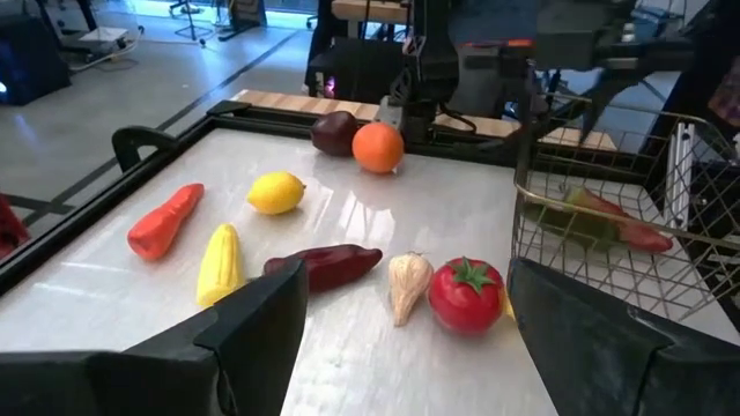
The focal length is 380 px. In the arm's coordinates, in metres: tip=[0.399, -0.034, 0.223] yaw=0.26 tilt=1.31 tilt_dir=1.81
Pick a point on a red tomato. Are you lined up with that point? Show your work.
Red tomato: pixel (466, 289)
Where the gripper would land, going straight down: below the picture
Offset right in the picture ≈ 0.079 m
Offset up in the picture ≈ 0.147 m
Picture right, in the arm's axes = (cos(yaw), sin(yaw)) = (cos(0.26), sin(0.26)) = (0.966, 0.257)
Picture up, in the arm's axes = (-sin(yaw), cos(yaw)) = (-0.257, 0.966)
Move = offset right × picture right + offset up × picture up = 0.079 × (0.966, 0.257) + 0.147 × (-0.257, 0.966) = (0.039, 0.162) m
Goal = tip + move = (0.399, -0.034) + (0.039, 0.162) = (0.438, 0.128) m
Distance to move = √(0.039² + 0.162²) = 0.167 m
Lined up (within 0.02 m)? 0.167 ≥ 0.02, so no
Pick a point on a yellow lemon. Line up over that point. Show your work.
Yellow lemon: pixel (275, 192)
Where the gripper would land, going straight down: below the picture
Offset right in the picture ≈ -0.119 m
Offset up in the picture ≈ 0.308 m
Picture right, in the arm's axes = (cos(yaw), sin(yaw)) = (cos(0.26), sin(0.26)) = (0.966, 0.257)
Picture up, in the arm's axes = (-sin(yaw), cos(yaw)) = (-0.257, 0.966)
Move = offset right × picture right + offset up × picture up = -0.119 × (0.966, 0.257) + 0.308 × (-0.257, 0.966) = (-0.194, 0.267) m
Goal = tip + move = (0.399, -0.034) + (-0.194, 0.267) = (0.205, 0.233) m
Distance to move = √((-0.194)² + 0.267²) = 0.330 m
Already lined up (within 0.02 m)? 0.330 ≥ 0.02, so no
